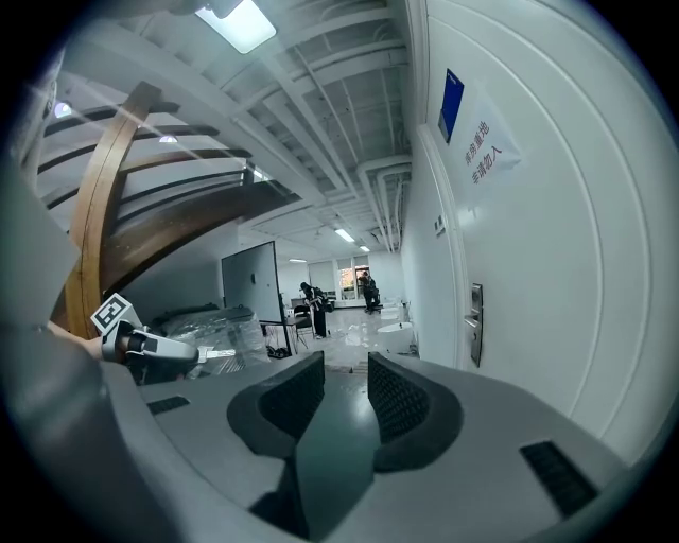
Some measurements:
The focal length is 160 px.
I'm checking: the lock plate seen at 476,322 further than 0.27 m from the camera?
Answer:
Yep
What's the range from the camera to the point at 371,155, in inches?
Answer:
62.2 in or so.
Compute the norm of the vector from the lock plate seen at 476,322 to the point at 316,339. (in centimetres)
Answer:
The distance is about 388.2 cm.
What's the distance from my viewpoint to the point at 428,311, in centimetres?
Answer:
Roughly 161.8 cm from the viewpoint.
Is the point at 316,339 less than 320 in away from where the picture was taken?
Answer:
Yep
